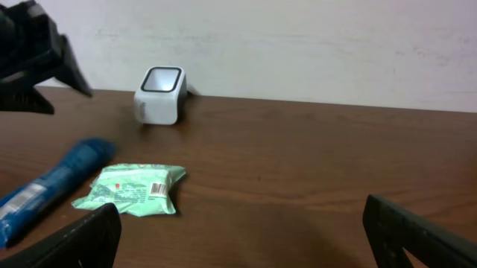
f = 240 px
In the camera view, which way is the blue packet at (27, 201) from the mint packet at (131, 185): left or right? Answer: Left.
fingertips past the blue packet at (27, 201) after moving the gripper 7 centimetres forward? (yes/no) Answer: No.
